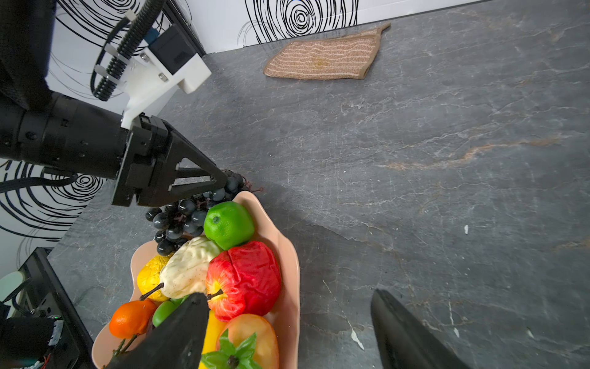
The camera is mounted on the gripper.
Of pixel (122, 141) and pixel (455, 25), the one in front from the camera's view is pixel (122, 141).
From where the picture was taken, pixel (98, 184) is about 0.607m away.
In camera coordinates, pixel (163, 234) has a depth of 0.258m.
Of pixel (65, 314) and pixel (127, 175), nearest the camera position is pixel (127, 175).
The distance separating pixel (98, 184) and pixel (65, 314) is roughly 0.360m.
